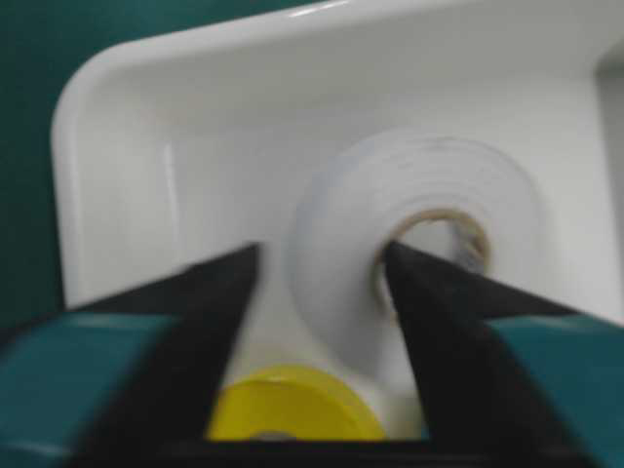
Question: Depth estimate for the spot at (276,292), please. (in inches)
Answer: around 9.2 in

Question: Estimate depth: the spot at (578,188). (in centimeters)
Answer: around 20.6 cm

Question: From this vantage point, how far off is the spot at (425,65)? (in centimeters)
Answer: around 20.8 cm

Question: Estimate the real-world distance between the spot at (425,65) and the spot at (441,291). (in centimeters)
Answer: around 11.3 cm

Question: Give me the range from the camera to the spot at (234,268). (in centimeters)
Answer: around 14.9 cm

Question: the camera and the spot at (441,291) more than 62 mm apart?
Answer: yes

